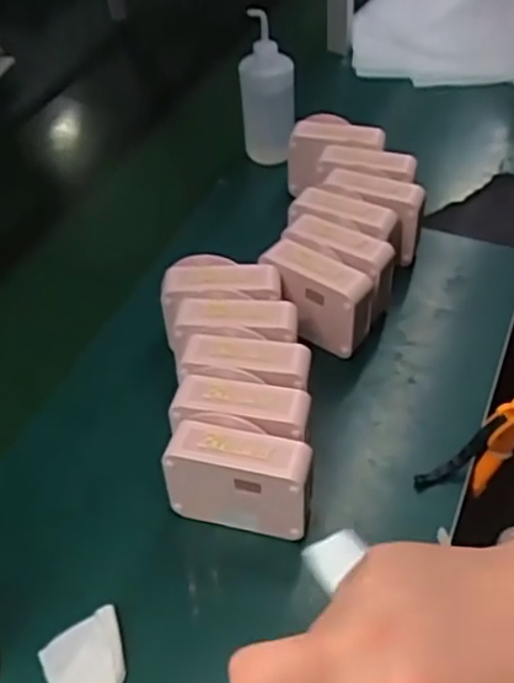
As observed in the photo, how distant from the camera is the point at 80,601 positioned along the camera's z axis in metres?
0.653

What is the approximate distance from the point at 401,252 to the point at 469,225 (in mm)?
156

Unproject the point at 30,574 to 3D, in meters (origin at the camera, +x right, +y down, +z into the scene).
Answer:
(-0.196, 0.202, 0.662)

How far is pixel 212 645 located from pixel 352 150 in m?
0.598

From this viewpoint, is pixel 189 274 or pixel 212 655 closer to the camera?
pixel 212 655

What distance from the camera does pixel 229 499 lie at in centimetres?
66.3

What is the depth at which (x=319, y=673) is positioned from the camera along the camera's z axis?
0.246 m

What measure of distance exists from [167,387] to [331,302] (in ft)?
0.641

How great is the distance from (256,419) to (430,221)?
0.452 meters

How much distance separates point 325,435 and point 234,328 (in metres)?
0.146

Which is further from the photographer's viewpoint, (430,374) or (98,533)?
(430,374)

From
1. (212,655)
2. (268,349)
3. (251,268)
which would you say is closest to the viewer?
(212,655)

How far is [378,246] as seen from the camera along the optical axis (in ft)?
2.671

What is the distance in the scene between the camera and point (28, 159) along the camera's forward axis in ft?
4.511

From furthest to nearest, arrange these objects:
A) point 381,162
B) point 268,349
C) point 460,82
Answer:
point 460,82, point 381,162, point 268,349

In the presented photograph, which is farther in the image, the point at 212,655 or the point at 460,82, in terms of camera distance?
the point at 460,82

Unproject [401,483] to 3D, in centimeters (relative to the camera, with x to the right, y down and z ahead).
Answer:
(13.9, 13.7, 71.9)

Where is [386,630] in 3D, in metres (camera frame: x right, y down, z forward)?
(0.043, 0.096, 0.249)

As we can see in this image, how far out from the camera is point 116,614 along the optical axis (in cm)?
62.4

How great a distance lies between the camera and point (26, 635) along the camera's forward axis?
0.641 meters

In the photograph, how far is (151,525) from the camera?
0.688m

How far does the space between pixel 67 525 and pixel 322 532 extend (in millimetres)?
230

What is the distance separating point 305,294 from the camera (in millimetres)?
802
